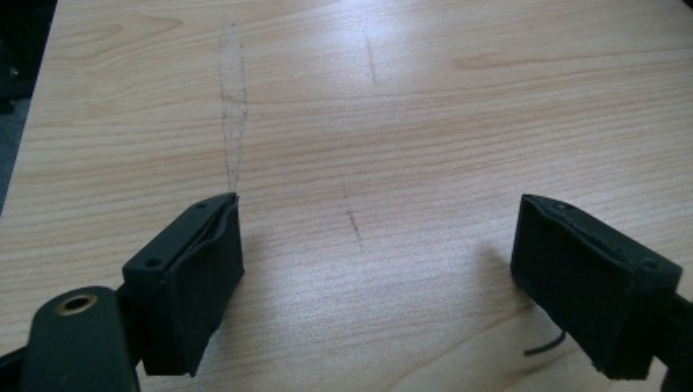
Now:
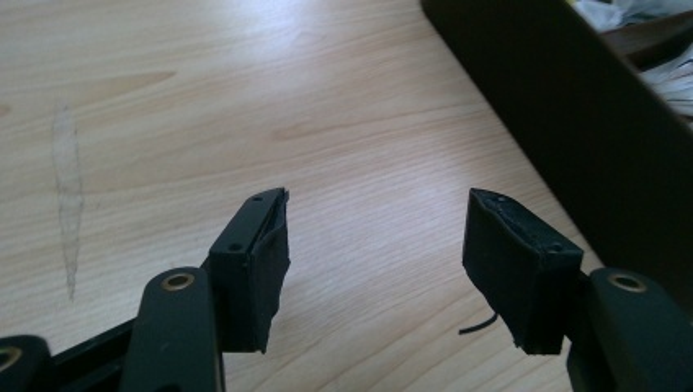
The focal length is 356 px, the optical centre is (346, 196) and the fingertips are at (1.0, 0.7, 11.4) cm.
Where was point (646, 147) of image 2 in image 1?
out of view
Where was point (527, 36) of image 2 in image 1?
out of view
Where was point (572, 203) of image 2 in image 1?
out of view
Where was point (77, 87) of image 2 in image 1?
[244, 6]
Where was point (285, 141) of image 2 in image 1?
[470, 70]
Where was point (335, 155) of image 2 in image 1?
[533, 91]
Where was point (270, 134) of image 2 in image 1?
[452, 63]
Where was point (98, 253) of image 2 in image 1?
[261, 164]
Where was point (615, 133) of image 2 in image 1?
out of view
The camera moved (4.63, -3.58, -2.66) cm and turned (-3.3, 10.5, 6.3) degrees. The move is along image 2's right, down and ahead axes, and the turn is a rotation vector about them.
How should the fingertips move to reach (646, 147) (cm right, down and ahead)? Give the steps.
Match in image 1: out of view, so can't triangulate
Depth by eye ≈ 12.7 cm
Right of the camera = (x - centre x) * depth / focal length = (646 - 346) * 12.7 / 356 = 10.7 cm
Down from the camera = (y - centre y) * depth / focal length = (147 - 196) * 12.7 / 356 = -1.7 cm
From the fingertips = (right, down, depth) - fingertips = (10.7, -1.7, 12.7) - (1.0, 0.7, 11.4) = (9.7, -2.4, 1.3) cm
If I closed now, would that point be between the fingertips? no
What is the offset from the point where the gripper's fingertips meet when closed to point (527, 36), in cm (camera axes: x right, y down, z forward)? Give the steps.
Match in image 1: out of view, so can't triangulate
Depth by eye ≈ 16.0 cm
Right of the camera = (x - centre x) * depth / focal length = (527 - 346) * 16.0 / 356 = 8.1 cm
Down from the camera = (y - centre y) * depth / focal length = (36 - 196) * 16.0 / 356 = -7.2 cm
From the fingertips = (right, down, depth) - fingertips = (8.1, -7.2, 16.0) - (1.0, 0.7, 11.4) = (7.1, -7.9, 4.6) cm
If I closed now, would that point be between the fingertips? no
